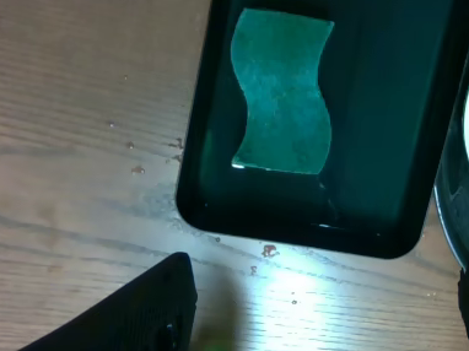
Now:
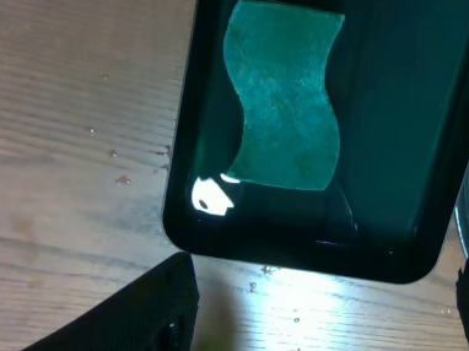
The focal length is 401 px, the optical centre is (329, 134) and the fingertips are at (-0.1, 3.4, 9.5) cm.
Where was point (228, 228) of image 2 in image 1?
[234, 211]
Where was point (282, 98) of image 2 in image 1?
[281, 92]
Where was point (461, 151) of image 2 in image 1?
[437, 140]
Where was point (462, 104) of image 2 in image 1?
[437, 100]
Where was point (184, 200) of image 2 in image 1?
[194, 186]
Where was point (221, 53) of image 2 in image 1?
[229, 55]
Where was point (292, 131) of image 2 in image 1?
[290, 121]
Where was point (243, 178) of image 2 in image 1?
[247, 163]
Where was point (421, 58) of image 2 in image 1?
[400, 60]
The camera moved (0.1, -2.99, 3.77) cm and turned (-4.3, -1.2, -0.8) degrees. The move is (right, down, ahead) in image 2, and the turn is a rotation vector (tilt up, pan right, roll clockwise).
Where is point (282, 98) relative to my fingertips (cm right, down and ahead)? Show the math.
Match in image 1: (281, 92)
Lens distortion: small
Corrected for the turn = (281, 92) rotated by (4.3, 1.2, 0.8) degrees = (290, 61)
Parallax in y = 61 - 98 = -37 px
Pixels from centre = 61 - 134 = -73 px
Depth = (focal length * move down - pixels from centre * move ahead) / parallax = (401 * (-2.99) - (-73) * 3.77) / (-37) = (-1198.99 - (-275.21)) / (-37) = -923.78 / (-37) = 25.0 cm
Right of the camera = (x - centre x) * depth / focal length = (282 - 329) * 25.0 / 401 = -2.9 cm
Down from the camera = (y - centre y) * depth / focal length = (98 - 134) * 25.0 / 401 = -2.2 cm
Offset = (right, down, depth) - fingertips = (-2.9, -2.2, 25.0) - (-0.1, 3.4, 9.5) = (-2.8, -5.6, 15.5) cm
Between the fingers? no
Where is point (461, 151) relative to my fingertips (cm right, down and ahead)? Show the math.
Match in image 1: (437, 140)
Lens distortion: small
Corrected for the turn = (437, 140) rotated by (4.3, 1.2, 0.8) degrees = (446, 111)
Parallax in y = 111 - 151 = -40 px
Pixels from centre = 111 - 134 = -23 px
Depth = (focal length * move down - pixels from centre * move ahead) / parallax = (401 * (-2.99) - (-23) * 3.77) / (-40) = (-1198.99 - (-86.71)) / (-40) = -1112.28 / (-40) = 27.8 cm
Right of the camera = (x - centre x) * depth / focal length = (461 - 329) * 27.8 / 401 = 9.2 cm
Down from the camera = (y - centre y) * depth / focal length = (151 - 134) * 27.8 / 401 = 1.2 cm
Offset = (right, down, depth) - fingertips = (9.2, 1.2, 27.8) - (-0.1, 3.4, 9.5) = (9.3, -2.2, 18.3) cm
Between the fingers? no
